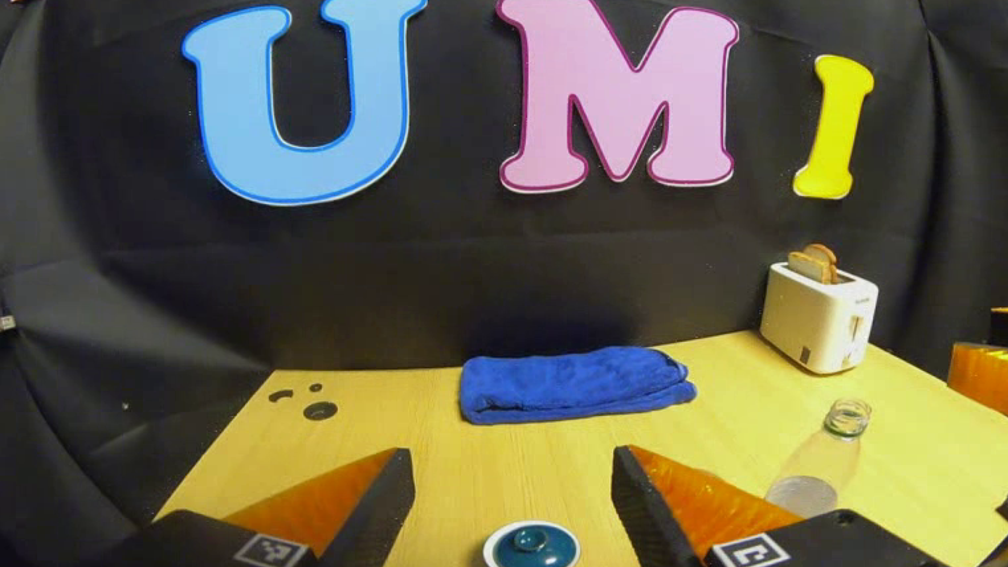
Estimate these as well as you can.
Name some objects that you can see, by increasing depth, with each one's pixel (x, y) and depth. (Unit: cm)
- white toaster: [821, 327], 48.9 cm
- yellow letter I: [841, 111], 50.2 cm
- blue towel: [607, 379], 59.4 cm

